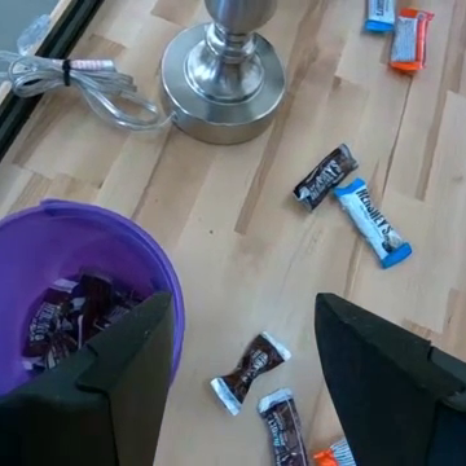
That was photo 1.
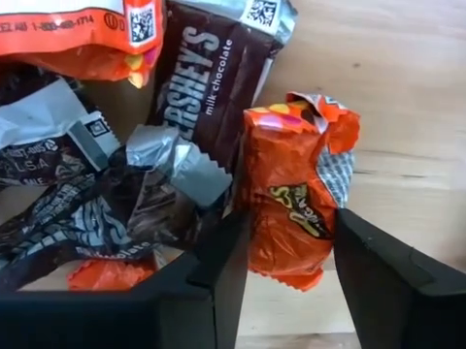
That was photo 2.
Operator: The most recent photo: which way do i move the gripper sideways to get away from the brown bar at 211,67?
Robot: right
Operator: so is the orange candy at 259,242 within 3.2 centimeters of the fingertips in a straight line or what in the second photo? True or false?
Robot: true
